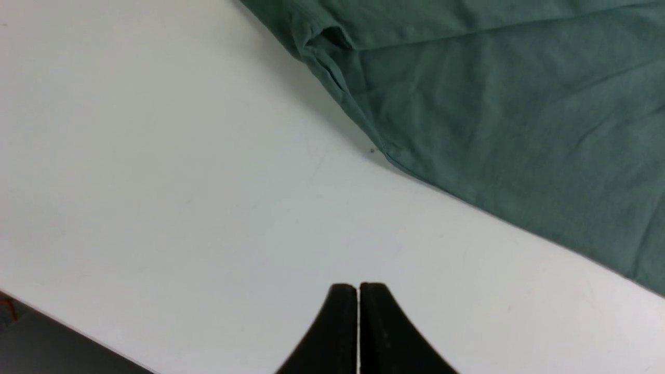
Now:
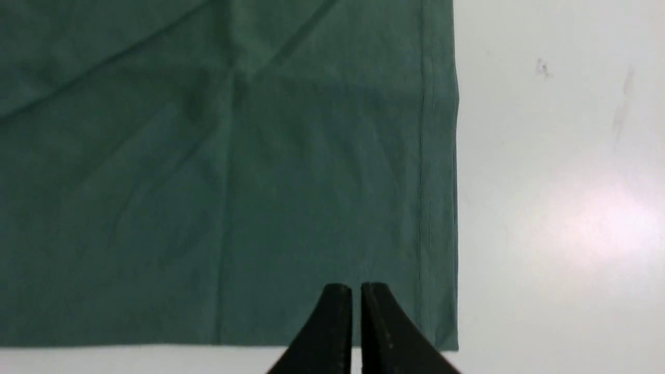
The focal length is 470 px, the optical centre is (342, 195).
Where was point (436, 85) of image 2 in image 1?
out of view
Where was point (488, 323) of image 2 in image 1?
out of view
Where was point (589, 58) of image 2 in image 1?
out of view
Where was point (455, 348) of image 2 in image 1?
out of view
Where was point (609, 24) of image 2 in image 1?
out of view
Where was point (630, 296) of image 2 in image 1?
out of view
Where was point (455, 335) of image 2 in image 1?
out of view
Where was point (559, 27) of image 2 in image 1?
out of view
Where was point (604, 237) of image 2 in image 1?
out of view
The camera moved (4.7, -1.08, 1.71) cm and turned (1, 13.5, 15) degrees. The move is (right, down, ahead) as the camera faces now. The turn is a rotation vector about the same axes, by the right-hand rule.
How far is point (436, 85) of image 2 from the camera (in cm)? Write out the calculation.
Match in image 1: out of view, so can't triangulate
Depth ~ 31.9 cm
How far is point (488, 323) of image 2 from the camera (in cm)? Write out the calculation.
Match in image 1: out of view, so can't triangulate
Depth ~ 31.2 cm
